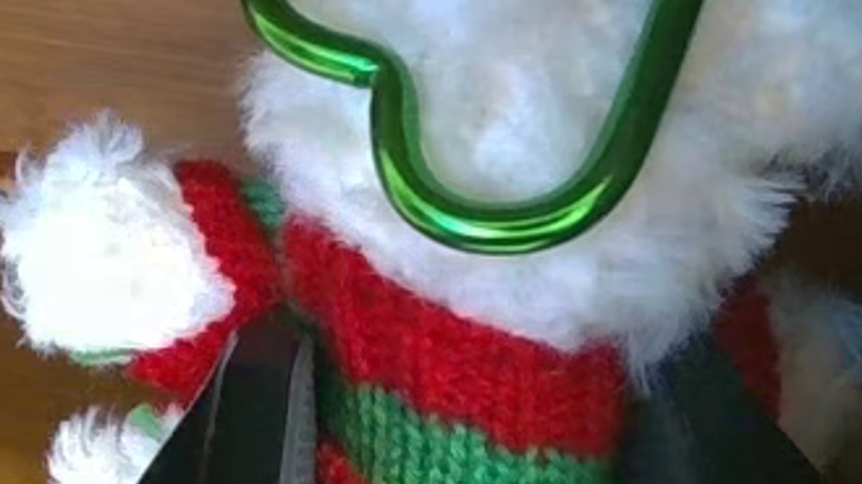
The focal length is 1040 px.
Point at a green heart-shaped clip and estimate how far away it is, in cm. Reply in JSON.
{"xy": [462, 223], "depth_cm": 7.7}
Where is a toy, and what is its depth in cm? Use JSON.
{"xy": [478, 370], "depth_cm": 8.3}
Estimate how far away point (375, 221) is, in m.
0.083
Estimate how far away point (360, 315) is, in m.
0.088
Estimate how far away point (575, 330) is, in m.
0.081
